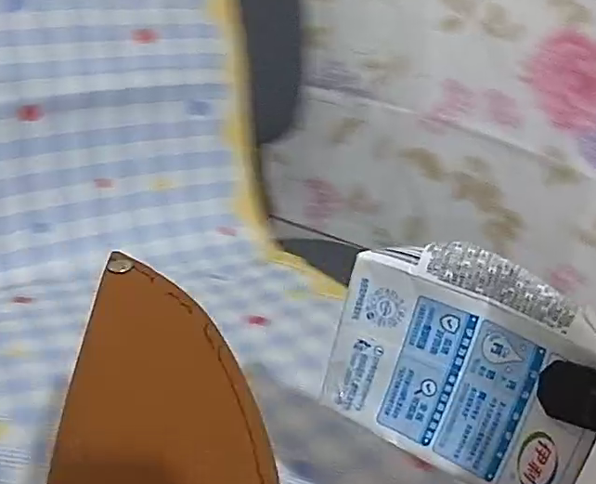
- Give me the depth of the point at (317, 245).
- 56.4cm
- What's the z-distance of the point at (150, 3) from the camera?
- 47.8cm
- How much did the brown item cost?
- I can't tell its price from the photo.
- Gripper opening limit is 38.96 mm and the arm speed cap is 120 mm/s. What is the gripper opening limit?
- The gripper opening limit is 38.96 mm.
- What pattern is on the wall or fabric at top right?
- It has a floral pattern with pink flowers and brownish leaves on a pale background.
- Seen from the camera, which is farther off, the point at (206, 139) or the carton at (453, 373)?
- The point at (206, 139)
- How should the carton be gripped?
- Gently by its sides, without crushing it.
